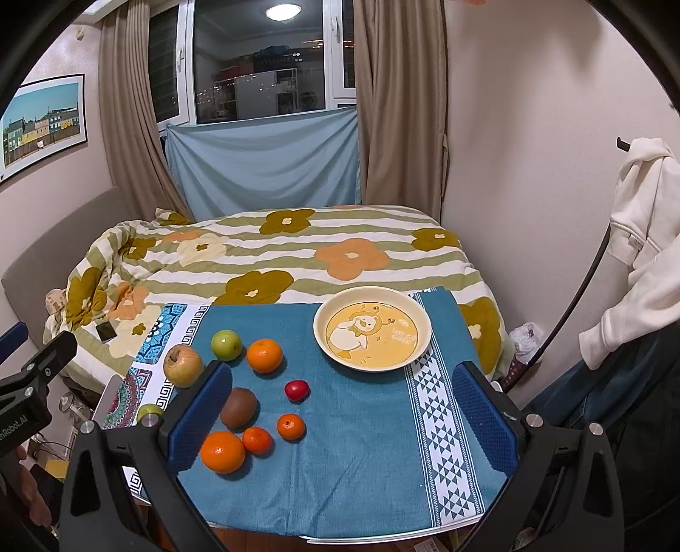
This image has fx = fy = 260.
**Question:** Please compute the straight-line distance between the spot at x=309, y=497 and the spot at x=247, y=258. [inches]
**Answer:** 37.9 in

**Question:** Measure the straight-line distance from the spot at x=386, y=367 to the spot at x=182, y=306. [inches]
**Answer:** 18.6 in

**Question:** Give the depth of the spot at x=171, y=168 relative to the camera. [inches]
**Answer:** 54.1 in

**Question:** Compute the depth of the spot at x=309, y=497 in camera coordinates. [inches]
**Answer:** 9.4 in

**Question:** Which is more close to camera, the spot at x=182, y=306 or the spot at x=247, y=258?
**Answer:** the spot at x=182, y=306

